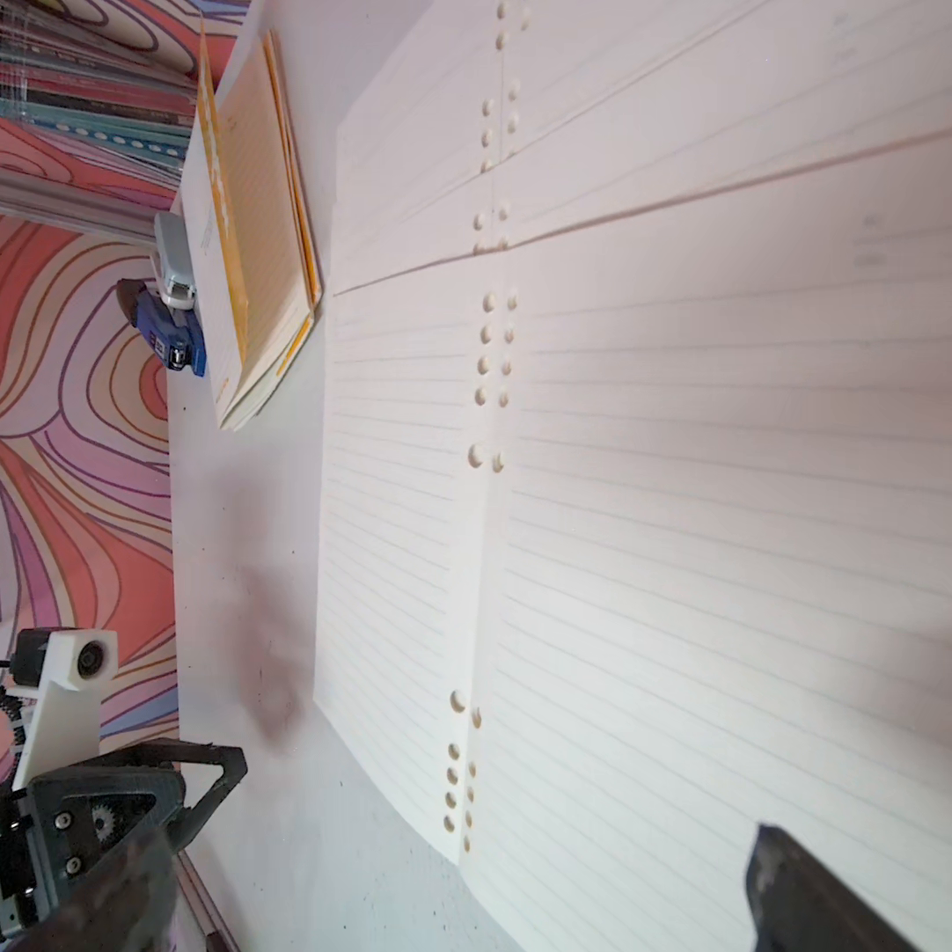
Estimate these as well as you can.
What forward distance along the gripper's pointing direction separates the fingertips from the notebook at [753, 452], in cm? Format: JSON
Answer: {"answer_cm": 6.8}
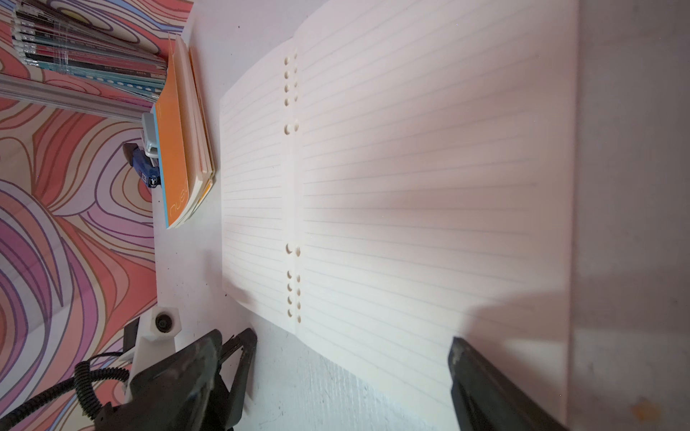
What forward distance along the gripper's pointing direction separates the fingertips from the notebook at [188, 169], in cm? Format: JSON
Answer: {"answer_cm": 23.4}
